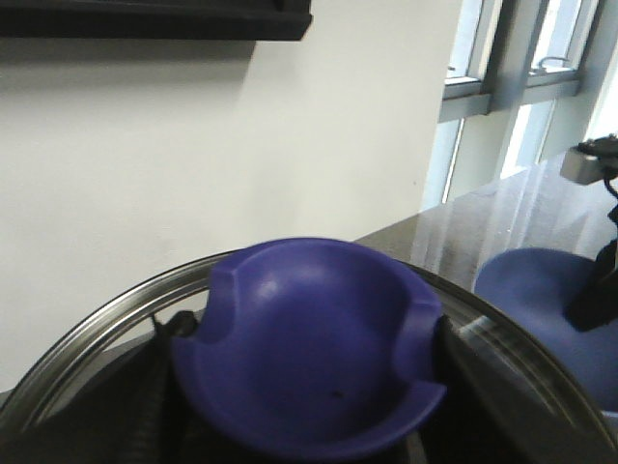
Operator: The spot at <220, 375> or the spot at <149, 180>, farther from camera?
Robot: spot at <149, 180>
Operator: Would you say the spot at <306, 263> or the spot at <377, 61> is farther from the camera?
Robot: spot at <377, 61>
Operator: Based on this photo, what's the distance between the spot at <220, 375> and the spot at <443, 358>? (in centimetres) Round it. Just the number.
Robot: 5
